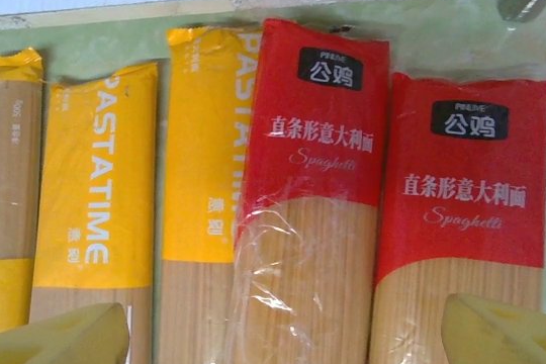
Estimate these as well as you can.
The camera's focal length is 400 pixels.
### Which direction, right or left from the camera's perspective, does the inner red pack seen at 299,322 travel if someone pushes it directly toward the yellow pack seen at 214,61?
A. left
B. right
A

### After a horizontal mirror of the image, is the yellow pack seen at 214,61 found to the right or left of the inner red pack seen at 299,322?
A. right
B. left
A

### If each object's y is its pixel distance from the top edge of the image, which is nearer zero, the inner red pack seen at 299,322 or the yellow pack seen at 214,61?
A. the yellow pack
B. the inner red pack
A

